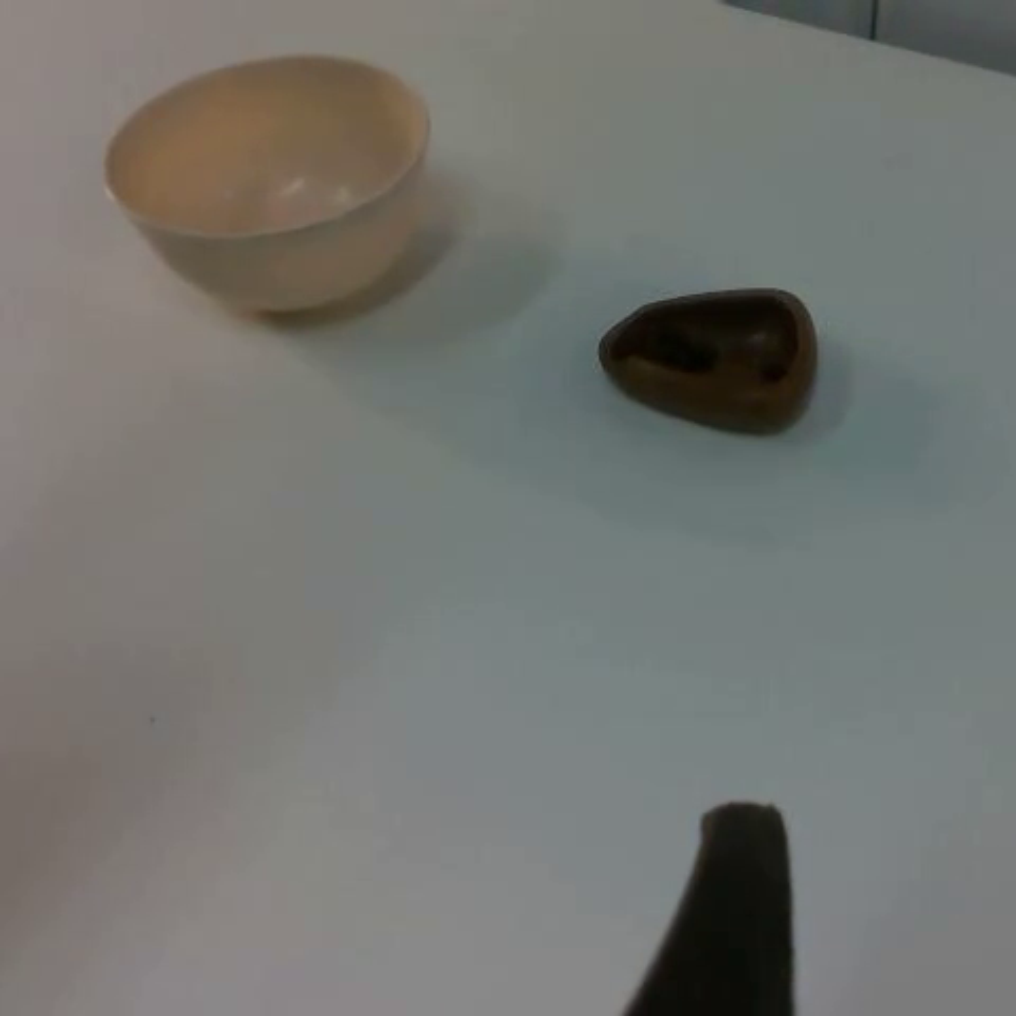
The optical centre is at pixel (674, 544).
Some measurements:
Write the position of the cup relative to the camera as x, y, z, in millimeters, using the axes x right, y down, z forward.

[16, -84, 571]

